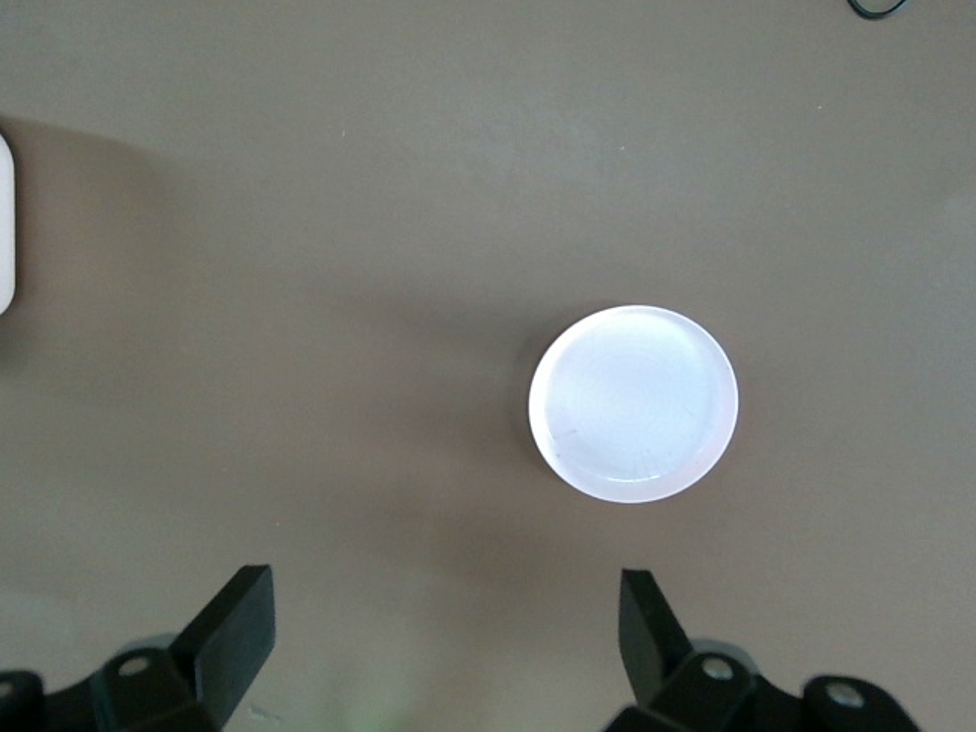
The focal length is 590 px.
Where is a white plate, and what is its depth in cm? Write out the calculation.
Pixel: (635, 392)
Endpoints: (529, 404), (737, 404)
Size in the image = 737 - 529 = 208 px
True size ~ 18.5 cm
Distance = focal length * true size / size in the image = 590 * 18.5 / 208 = 52.5 cm
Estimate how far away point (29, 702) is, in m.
0.097
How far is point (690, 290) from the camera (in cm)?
52.0
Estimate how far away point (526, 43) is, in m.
0.486
